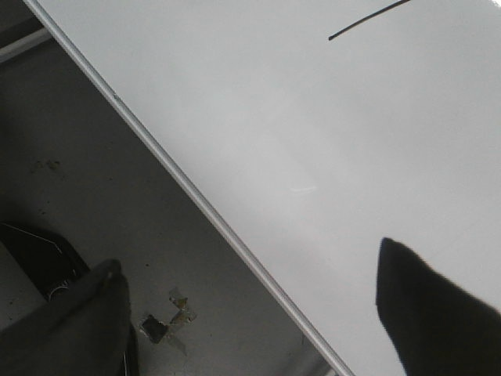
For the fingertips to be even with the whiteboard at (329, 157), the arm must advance 23.3 centimetres.
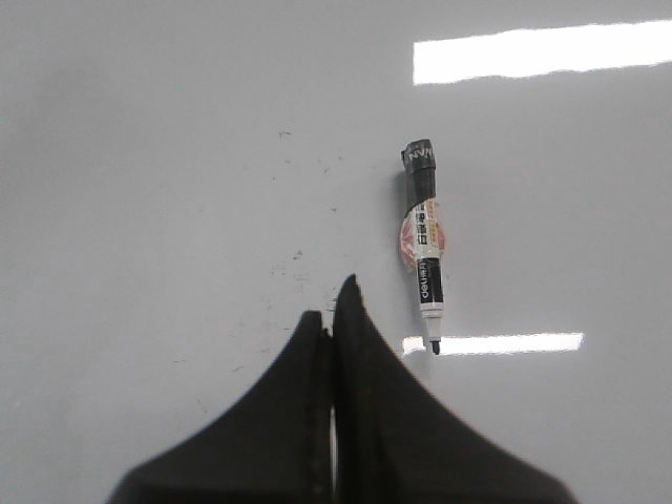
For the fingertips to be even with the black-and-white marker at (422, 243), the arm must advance 20.5 centimetres.
